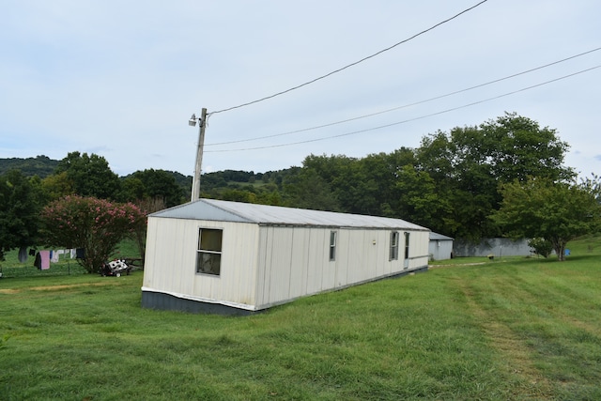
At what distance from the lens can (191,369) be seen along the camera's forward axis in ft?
16.3

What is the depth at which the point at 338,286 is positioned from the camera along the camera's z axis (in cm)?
1294

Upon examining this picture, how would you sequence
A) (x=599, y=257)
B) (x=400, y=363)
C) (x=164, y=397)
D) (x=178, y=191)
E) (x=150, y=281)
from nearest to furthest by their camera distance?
(x=164, y=397)
(x=400, y=363)
(x=150, y=281)
(x=599, y=257)
(x=178, y=191)

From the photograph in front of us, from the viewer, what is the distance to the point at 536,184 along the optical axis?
81.7 ft

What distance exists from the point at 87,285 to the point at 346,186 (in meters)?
33.9

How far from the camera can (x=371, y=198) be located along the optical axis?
45.3 metres

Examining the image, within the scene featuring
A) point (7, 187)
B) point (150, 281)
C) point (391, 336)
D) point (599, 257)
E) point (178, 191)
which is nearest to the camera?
point (391, 336)

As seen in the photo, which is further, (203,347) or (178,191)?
(178,191)

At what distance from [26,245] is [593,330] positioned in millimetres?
20829

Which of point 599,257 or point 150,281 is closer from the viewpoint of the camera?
point 150,281

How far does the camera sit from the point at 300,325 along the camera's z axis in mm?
7094

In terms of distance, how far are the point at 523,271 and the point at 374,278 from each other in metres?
6.91

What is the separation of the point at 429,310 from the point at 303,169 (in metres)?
50.7

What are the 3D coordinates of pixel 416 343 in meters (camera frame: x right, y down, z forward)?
(1.58, 1.95, 6.15)

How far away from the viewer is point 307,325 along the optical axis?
711 cm

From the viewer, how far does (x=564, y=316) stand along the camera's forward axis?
8.68m

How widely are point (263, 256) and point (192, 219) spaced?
224 cm

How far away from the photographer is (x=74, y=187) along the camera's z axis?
44.5 m

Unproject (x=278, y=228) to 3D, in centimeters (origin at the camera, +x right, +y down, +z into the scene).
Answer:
(-50, 64, 1027)

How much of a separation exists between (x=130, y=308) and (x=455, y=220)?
117 feet

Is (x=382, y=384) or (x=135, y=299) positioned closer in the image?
(x=382, y=384)

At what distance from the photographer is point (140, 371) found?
15.8ft

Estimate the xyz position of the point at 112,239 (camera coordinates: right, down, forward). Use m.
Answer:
(-9.37, 1.96, 22.45)
